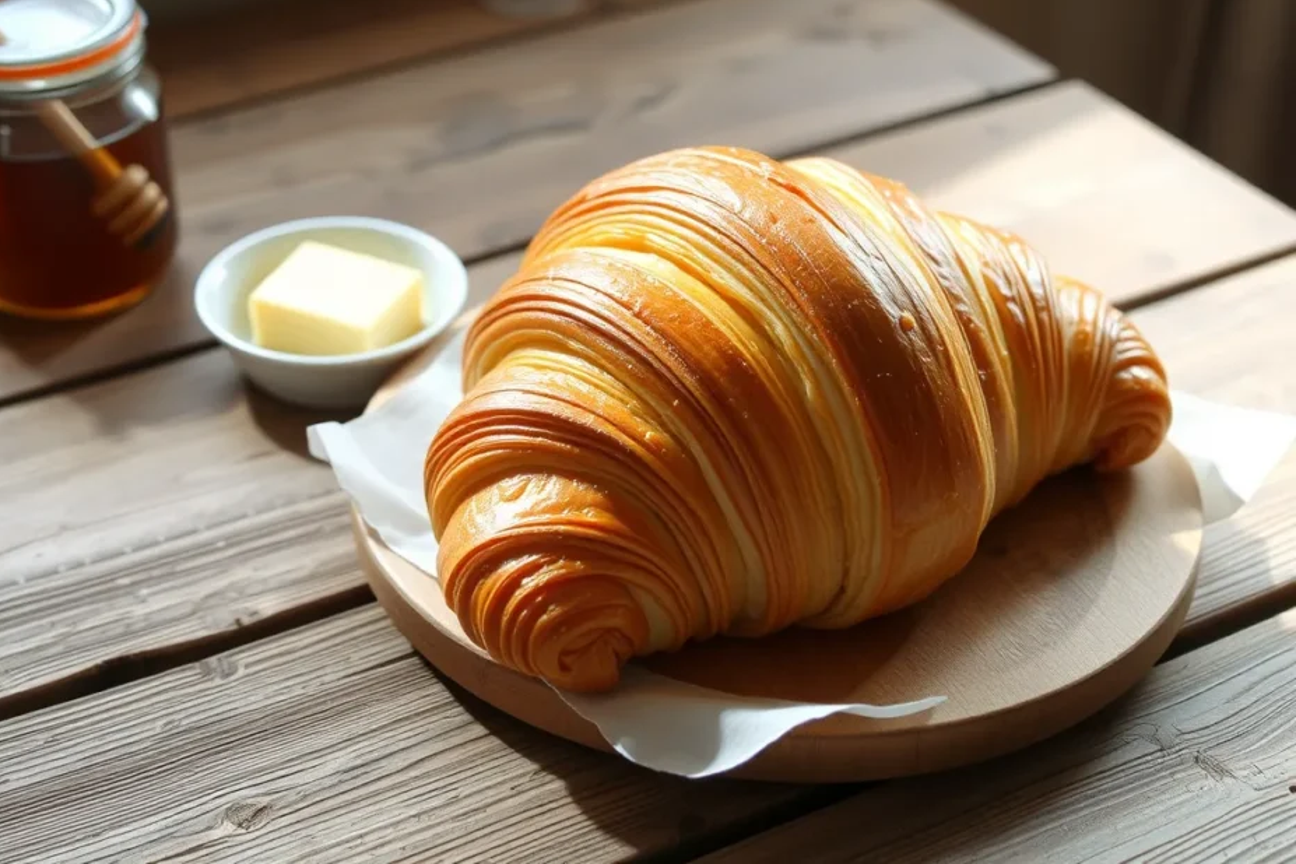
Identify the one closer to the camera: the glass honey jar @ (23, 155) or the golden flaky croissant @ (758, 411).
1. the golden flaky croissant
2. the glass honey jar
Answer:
1.
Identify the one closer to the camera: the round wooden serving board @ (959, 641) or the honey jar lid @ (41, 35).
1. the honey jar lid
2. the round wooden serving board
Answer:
2.
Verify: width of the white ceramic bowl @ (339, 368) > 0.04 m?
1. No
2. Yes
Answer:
2.
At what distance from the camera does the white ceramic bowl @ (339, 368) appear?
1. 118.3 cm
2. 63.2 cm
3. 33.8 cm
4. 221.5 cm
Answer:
2.
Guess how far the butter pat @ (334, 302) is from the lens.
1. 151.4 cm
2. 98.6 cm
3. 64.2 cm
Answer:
3.
